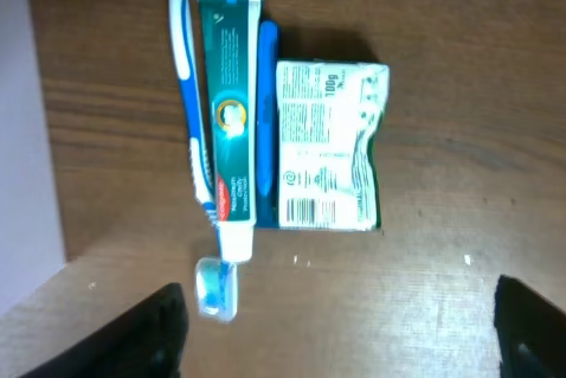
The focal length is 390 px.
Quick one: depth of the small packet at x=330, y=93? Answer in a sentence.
The small packet at x=330, y=93 has a depth from the camera of 0.185 m.

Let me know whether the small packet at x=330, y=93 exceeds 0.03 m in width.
yes

